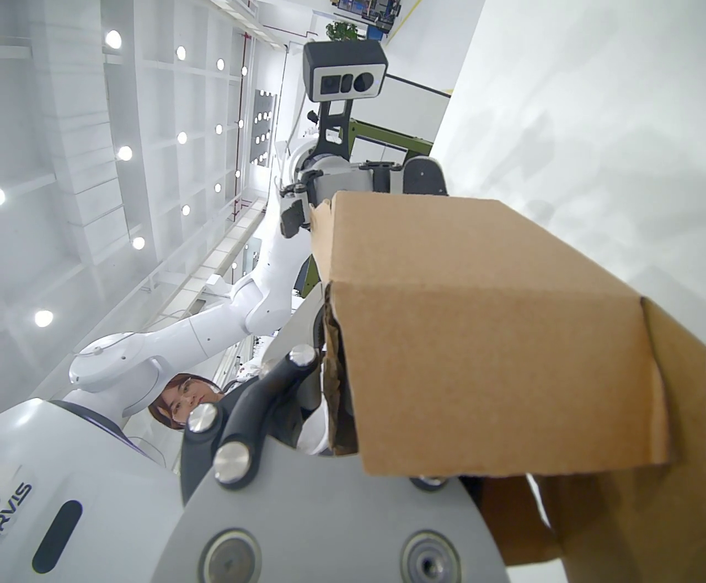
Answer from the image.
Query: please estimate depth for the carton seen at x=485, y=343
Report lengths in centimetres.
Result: 5.9 centimetres.
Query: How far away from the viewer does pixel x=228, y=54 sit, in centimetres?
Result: 483.7 centimetres.
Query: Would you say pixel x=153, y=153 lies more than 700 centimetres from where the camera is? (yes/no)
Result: No.
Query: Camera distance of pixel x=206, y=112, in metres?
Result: 4.856 metres.
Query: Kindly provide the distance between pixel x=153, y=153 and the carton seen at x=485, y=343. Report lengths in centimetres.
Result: 551.7 centimetres.
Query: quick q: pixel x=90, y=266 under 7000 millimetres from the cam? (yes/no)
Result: Yes.
